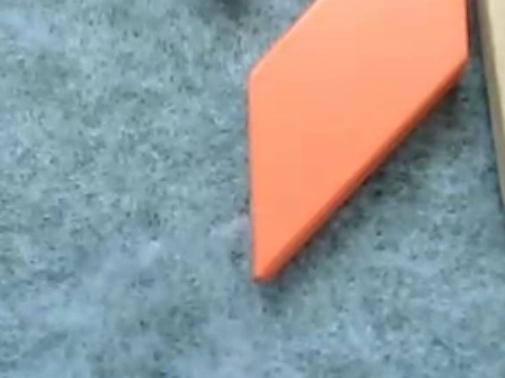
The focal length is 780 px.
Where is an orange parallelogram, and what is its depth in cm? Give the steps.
Position in the image: (375, 53)
Endpoints: (294, 24), (409, 130)
Size in pixels = sqrt((409 - 294)^2 + (130 - 24)^2) = 156 px
Physical size ≈ 2.6 cm
Distance from the camera = focal length * physical size / size in pixels = 780 * 2.6 / 156 = 13.0 cm
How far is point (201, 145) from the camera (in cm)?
13.9
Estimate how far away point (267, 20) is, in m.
0.139
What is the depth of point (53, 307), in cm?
14.1
